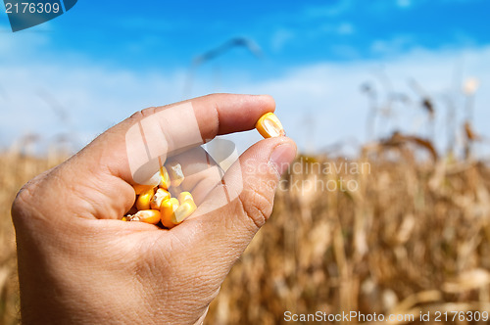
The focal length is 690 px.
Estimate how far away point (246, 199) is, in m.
0.259
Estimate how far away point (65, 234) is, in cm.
23.5
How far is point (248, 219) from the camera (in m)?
0.261
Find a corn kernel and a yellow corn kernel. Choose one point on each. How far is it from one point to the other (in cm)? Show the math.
Corn kernel: pixel (146, 216), depth ≈ 26.1 cm
Yellow corn kernel: pixel (168, 211), depth ≈ 25.9 cm
Gap in the image plane ≈ 0.9 cm
Depth gap = 26.1 - 25.9 = 0.2 cm
Straight-line distance = √(gap in the image plane² + depth gap²) = √(0.9² + 0.2²) = 0.9 cm
